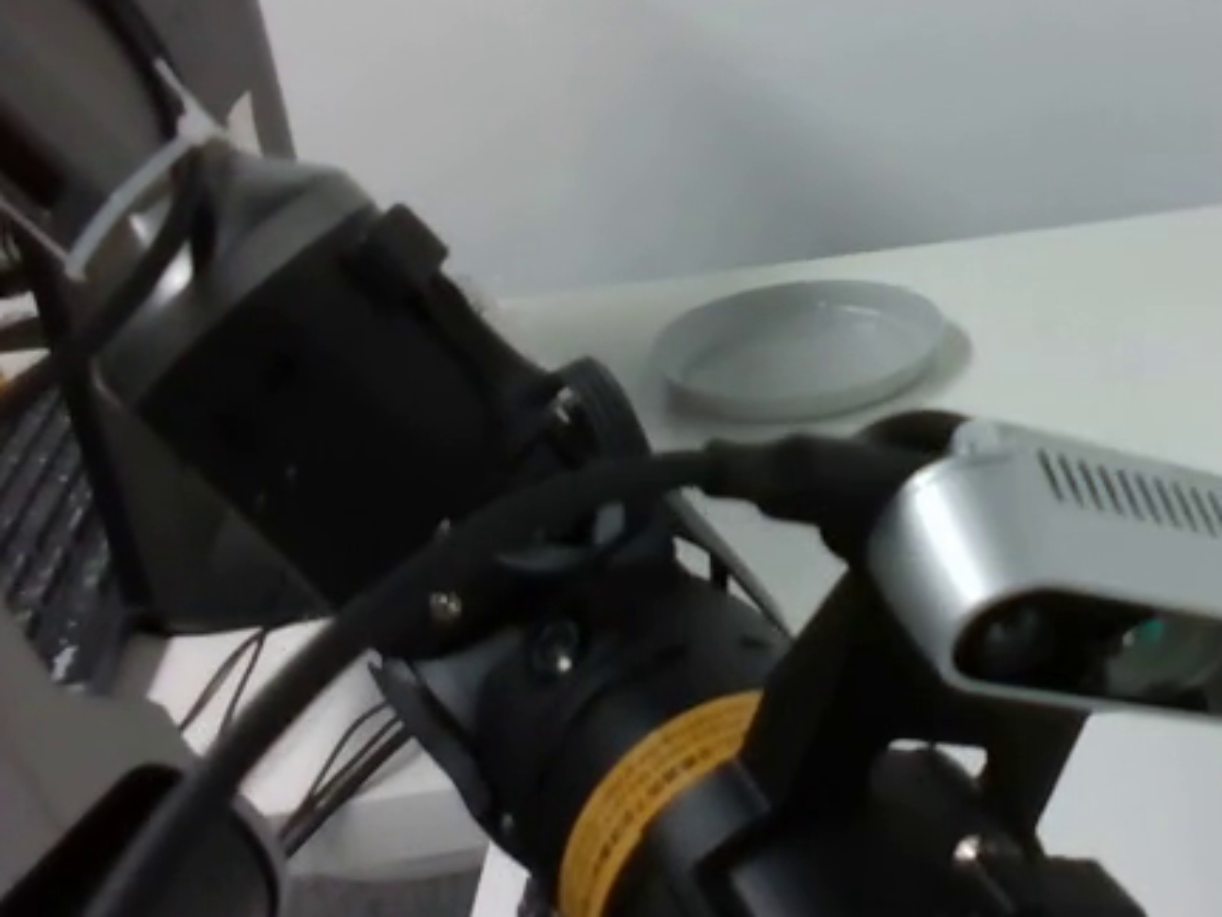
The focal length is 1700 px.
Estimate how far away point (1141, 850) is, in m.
0.675
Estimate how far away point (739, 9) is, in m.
1.656
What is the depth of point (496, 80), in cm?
171.3
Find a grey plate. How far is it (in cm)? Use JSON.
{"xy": [804, 349], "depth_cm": 123.2}
